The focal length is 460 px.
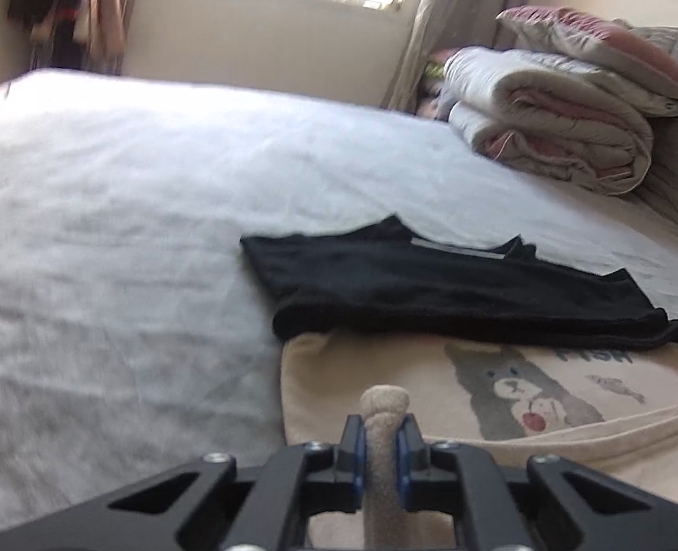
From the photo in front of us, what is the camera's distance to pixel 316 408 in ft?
0.700

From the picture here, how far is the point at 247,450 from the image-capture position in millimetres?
185

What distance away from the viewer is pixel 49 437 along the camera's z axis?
6.35 inches

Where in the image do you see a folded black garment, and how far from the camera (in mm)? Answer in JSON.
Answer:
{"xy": [445, 289], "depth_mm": 334}

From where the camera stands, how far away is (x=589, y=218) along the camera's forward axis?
71.9cm

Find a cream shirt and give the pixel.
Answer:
(402,386)

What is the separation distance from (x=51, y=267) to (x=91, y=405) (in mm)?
148

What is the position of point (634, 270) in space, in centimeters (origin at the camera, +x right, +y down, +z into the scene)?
(40.8, -1.5, 53.6)

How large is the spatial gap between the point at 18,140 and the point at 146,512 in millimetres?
725

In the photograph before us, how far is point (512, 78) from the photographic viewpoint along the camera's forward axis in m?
0.931

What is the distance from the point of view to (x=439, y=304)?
0.313 meters

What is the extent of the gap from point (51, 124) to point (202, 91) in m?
0.623

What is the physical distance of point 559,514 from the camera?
6.6 cm

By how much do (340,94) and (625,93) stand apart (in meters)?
1.678

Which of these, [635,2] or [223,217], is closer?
[223,217]

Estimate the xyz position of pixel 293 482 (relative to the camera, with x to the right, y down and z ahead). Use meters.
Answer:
(-0.009, 0.040, 0.082)

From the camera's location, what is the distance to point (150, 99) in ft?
3.249

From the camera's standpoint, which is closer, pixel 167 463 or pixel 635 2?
pixel 167 463

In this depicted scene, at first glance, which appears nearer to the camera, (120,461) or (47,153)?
(120,461)

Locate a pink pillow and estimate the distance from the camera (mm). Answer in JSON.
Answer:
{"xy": [606, 46], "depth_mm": 864}
